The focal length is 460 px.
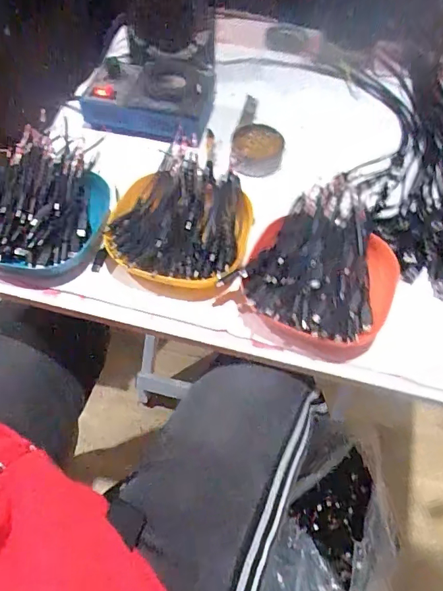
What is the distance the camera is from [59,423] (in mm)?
568

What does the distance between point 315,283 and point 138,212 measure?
192 mm

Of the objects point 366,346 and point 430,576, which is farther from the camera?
point 430,576

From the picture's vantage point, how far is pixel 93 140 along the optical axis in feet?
1.859

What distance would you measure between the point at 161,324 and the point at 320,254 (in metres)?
0.162

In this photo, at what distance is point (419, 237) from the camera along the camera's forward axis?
1.566 feet

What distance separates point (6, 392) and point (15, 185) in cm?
23.8

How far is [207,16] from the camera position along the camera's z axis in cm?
59.3

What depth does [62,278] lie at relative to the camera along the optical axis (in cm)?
44.6

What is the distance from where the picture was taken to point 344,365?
1.344 feet

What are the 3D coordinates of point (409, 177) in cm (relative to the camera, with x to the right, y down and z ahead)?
(22.1, -13.9, 53.8)

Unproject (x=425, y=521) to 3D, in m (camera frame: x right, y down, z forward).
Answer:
(0.359, 0.397, 0.807)

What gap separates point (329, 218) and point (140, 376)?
20.55 inches

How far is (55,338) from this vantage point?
523mm

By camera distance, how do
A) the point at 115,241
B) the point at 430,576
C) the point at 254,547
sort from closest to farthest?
the point at 254,547 → the point at 115,241 → the point at 430,576

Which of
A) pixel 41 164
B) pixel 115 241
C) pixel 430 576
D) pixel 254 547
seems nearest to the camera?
pixel 254 547

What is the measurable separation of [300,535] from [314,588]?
2.77 inches

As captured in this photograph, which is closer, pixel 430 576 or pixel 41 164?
pixel 41 164

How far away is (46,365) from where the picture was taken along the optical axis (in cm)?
53.3

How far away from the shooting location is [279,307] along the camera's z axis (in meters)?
0.399

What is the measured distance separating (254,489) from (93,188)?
32.4cm

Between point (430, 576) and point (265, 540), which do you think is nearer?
point (265, 540)

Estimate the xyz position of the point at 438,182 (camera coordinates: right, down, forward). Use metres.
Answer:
(0.250, -0.131, 0.531)
